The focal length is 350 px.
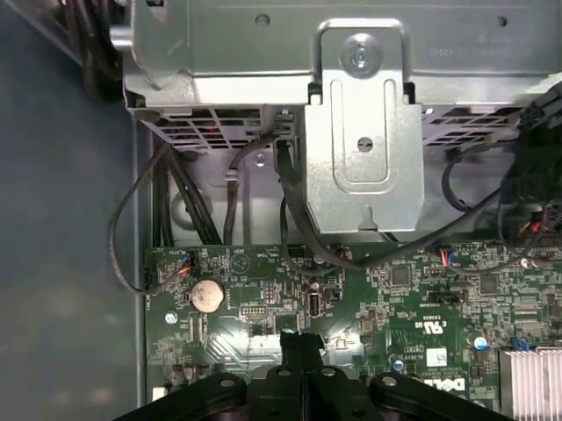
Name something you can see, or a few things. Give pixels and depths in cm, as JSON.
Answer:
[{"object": "coin battery", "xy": [206, 296], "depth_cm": 21.4}, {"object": "metal drive cage", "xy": [365, 131], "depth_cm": 14.2}]

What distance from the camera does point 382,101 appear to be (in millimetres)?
143

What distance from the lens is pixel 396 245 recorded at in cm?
22.4

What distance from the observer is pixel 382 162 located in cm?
14.2

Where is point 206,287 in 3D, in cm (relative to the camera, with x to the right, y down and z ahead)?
(-4.5, 4.4, 21.5)

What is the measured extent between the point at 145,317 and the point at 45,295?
0.100m

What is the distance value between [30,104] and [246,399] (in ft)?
0.406

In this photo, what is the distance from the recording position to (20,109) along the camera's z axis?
0.382 ft

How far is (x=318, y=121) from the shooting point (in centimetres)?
14.3

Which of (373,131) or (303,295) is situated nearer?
(373,131)

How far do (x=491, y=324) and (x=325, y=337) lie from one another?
0.360ft

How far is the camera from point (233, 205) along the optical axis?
23.7 cm

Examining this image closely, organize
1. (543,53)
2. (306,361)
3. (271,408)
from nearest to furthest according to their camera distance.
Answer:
(271,408) → (306,361) → (543,53)

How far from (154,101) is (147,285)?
11.8 centimetres

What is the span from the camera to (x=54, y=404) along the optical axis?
0.131 metres

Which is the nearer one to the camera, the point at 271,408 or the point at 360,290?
the point at 271,408

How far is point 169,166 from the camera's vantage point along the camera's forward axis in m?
0.227

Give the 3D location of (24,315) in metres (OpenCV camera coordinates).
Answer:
(-0.086, 0.034, 0.116)
